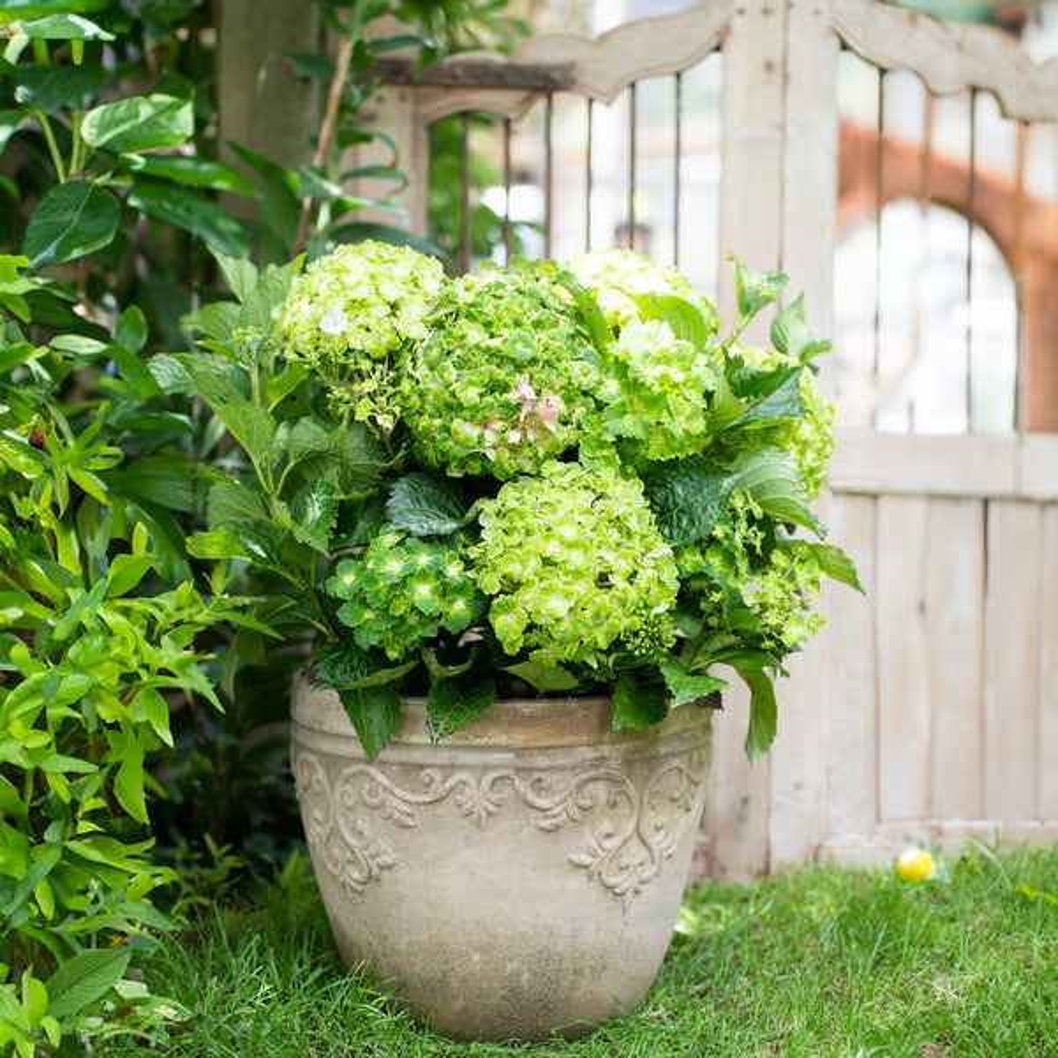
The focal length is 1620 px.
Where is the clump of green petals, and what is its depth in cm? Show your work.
Pixel: (498, 376)
Edges: (457, 475), (542, 272)
Span in pixels = √((542 − 457)² + (475 − 272)²) = 220 px
Real span ≈ 20.2 cm
Depth = focal length × real span / span in pixels = 1620 × 20.2 / 220 = 148.7 cm
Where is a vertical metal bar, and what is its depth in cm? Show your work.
Pixel: (879, 244)
Edges: (875, 427), (879, 71)
Span in pixels = √((879 − 875)² + (427 − 71)²) = 356 px
Real span ≈ 47.1 cm
Depth = focal length × real span / span in pixels = 1620 × 47.1 / 356 = 214.3 cm
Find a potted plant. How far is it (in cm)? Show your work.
Pixel: (514, 596)
Edges: (499, 272), (535, 1034)
Span in pixels = √((535 − 499)² + (1034 − 272)²) = 763 px
Real span ≈ 72.2 cm
Depth = focal length × real span / span in pixels = 1620 × 72.2 / 763 = 153.3 cm
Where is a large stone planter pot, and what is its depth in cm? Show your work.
Pixel: (505, 857)
Edges: (307, 840), (685, 875)
Span in pixels = √((685 − 307)² + (875 − 840)²) = 380 px
Real span ≈ 36.2 cm
Depth = focal length × real span / span in pixels = 1620 × 36.2 / 380 = 154.3 cm
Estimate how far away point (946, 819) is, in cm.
216.3
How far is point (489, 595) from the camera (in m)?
1.485
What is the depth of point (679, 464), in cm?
154.7
